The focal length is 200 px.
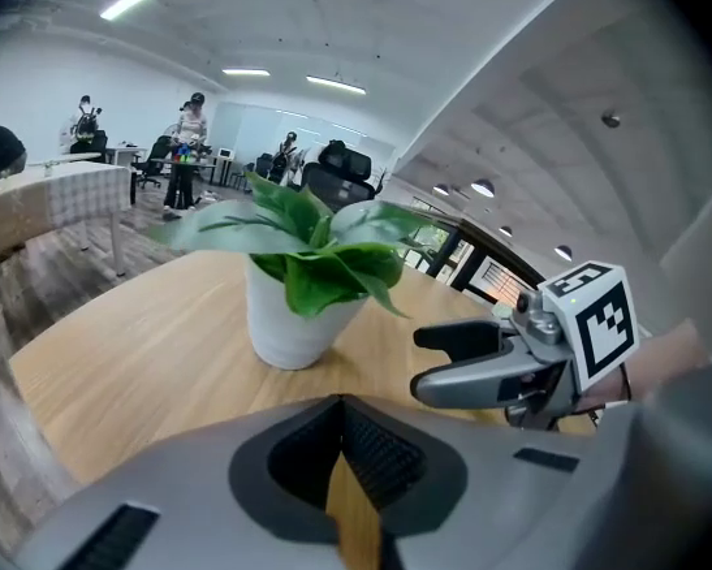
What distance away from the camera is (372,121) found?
4.076 meters

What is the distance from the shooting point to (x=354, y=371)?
20.4 centimetres

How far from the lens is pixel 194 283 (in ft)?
0.663

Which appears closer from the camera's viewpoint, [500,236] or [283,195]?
[283,195]

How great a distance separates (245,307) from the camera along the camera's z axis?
21.1 centimetres

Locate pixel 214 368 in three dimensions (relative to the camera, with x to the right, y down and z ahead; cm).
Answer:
(-11.9, 7.1, 13.2)

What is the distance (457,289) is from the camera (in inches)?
35.27

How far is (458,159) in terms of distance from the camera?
474.8cm

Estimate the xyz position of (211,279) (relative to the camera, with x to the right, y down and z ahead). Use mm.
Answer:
(-193, -10, 224)

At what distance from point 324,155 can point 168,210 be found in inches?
96.68

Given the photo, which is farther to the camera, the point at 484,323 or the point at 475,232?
the point at 475,232

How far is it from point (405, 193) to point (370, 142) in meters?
3.007

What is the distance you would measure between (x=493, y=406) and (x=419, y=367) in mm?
147

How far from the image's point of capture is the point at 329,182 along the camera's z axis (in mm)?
1244

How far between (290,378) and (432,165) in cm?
721.8

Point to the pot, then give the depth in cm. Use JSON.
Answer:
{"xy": [294, 328], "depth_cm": 13.9}

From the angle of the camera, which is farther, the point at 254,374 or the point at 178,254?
the point at 178,254

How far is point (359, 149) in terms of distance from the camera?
175.34 inches
